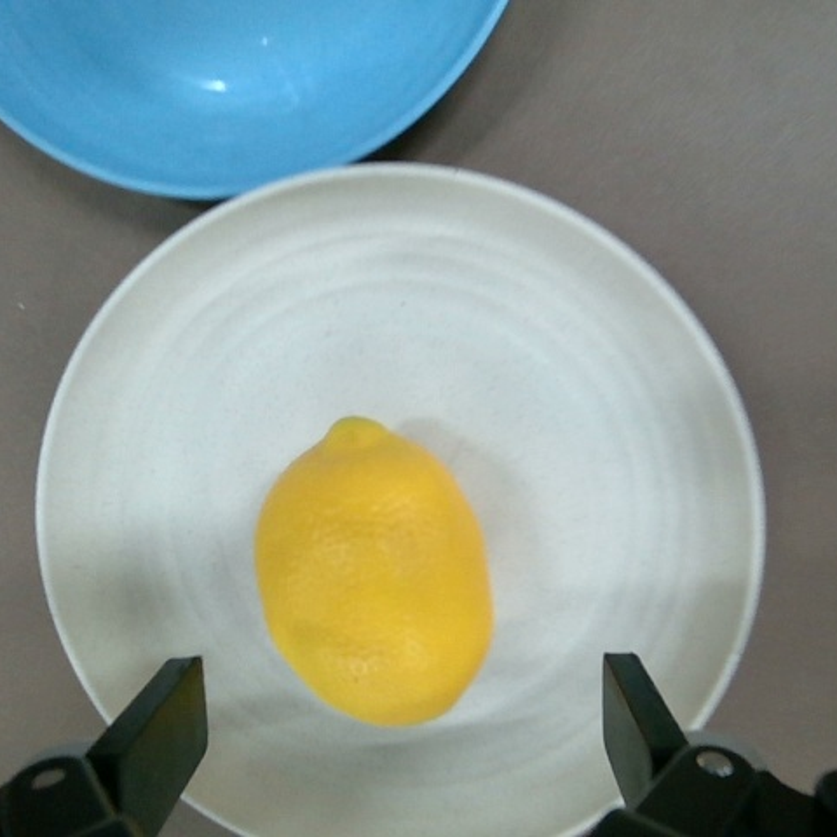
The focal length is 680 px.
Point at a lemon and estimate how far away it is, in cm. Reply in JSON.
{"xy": [368, 541], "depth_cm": 17.0}
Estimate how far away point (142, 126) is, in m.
0.208
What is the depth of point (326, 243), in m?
0.206
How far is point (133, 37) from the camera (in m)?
0.213
